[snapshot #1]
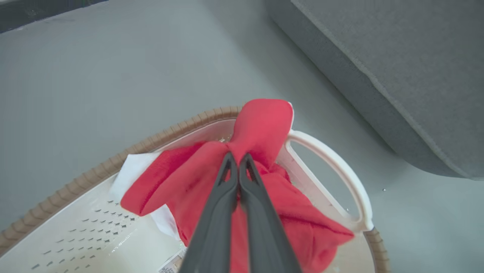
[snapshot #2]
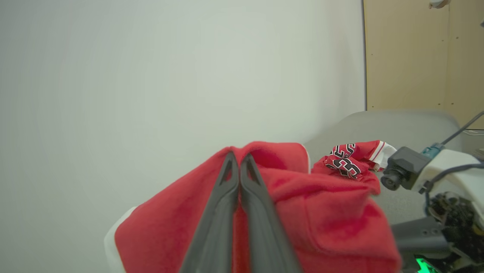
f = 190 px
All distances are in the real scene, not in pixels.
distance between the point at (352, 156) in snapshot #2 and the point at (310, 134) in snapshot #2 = 78.4 centimetres
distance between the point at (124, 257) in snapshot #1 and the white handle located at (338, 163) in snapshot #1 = 31.1 centimetres
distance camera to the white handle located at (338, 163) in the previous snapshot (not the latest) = 14.1 centimetres
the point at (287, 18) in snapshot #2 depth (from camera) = 101.1 centimetres
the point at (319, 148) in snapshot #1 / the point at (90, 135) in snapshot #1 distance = 37.3 centimetres
